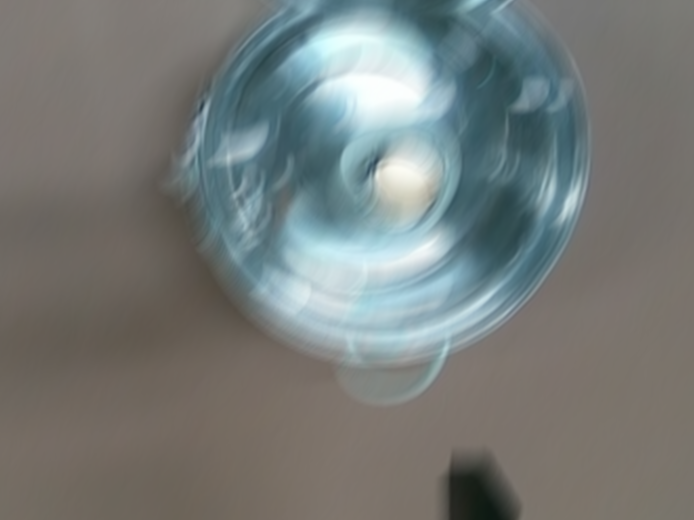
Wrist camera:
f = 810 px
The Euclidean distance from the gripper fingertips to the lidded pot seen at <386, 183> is 12 inches.
